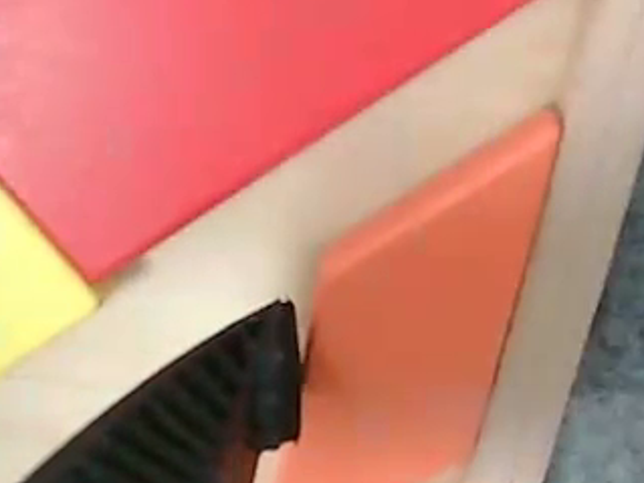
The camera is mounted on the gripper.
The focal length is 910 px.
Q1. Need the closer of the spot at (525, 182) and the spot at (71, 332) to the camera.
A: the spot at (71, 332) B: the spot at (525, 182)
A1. B

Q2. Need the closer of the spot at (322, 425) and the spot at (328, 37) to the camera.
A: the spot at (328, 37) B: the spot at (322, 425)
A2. A

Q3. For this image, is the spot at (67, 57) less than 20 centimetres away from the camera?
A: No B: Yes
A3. B

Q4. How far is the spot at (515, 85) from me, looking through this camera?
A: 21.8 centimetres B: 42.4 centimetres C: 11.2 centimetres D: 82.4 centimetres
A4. C

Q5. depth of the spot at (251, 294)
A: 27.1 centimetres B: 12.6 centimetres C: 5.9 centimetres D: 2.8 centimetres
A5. B

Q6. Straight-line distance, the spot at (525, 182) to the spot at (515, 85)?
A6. 1.3 centimetres

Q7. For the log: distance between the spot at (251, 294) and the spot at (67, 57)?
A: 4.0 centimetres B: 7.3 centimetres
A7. A

